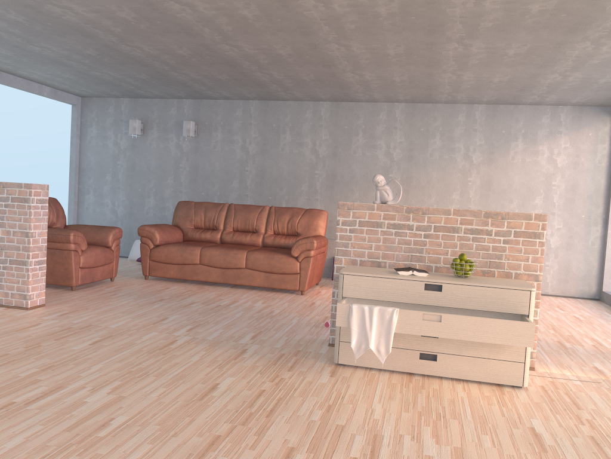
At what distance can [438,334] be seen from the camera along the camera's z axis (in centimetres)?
305

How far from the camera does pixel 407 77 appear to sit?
5847 mm

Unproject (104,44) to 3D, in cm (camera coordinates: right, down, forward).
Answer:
(-199, -182, 523)

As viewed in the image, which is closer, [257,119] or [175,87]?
[175,87]

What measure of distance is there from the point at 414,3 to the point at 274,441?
3.01 meters

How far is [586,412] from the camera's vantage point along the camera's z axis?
112 inches

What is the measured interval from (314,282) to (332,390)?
3308mm

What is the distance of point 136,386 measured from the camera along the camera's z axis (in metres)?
2.85

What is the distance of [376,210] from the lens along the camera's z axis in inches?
148

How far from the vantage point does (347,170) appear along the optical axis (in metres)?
7.46

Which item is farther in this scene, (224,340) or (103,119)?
(103,119)

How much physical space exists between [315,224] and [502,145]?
2735 millimetres

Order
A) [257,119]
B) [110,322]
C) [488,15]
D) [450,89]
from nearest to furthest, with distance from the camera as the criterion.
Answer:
[488,15] < [110,322] < [450,89] < [257,119]

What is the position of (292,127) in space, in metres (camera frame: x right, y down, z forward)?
(-0.19, -1.47, 7.62)

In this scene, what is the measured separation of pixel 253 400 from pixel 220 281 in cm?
343

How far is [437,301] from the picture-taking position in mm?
3250

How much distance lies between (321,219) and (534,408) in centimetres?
402

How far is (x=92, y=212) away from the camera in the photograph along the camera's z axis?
8383 millimetres

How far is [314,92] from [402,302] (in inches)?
169

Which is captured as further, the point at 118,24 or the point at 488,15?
the point at 118,24

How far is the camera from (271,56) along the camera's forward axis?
5.30 meters

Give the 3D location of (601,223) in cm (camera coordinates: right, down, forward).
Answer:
(379, -7, 678)

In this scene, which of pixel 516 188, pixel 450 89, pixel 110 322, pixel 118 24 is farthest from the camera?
pixel 516 188
